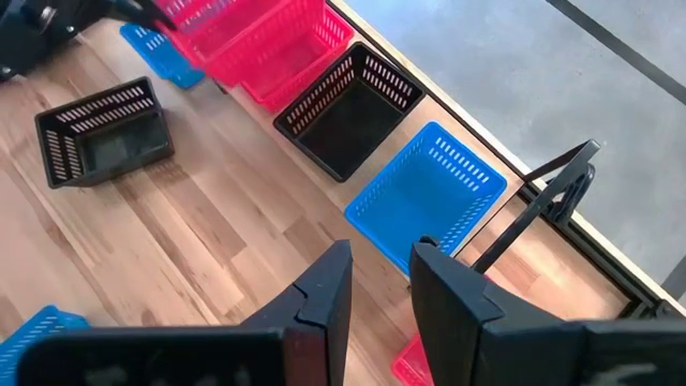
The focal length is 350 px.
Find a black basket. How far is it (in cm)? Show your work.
Pixel: (348, 113)
Edge pixels: (306, 154), (390, 64)
Size in pixels = √((390 - 306)² + (154 - 64)²) = 123 px
Actual size ≈ 15.5 cm
Depth = focal length × actual size / size in pixels = 350 × 15.5 / 123 = 44.1 cm
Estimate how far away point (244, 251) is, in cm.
46.1
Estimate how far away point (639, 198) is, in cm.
132.6
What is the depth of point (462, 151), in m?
0.398
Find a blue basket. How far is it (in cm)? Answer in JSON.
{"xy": [430, 198], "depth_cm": 44.5}
